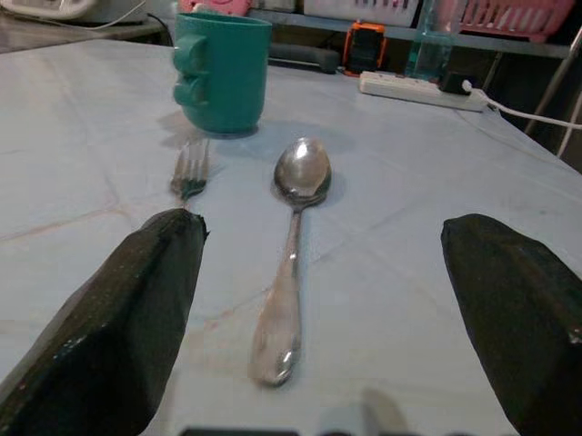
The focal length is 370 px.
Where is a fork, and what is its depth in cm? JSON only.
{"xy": [188, 167], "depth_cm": 26.7}
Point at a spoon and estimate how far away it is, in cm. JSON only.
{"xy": [293, 228], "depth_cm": 21.8}
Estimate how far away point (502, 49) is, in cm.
70.1
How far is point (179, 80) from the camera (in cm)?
28.8
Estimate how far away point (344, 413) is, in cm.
12.4
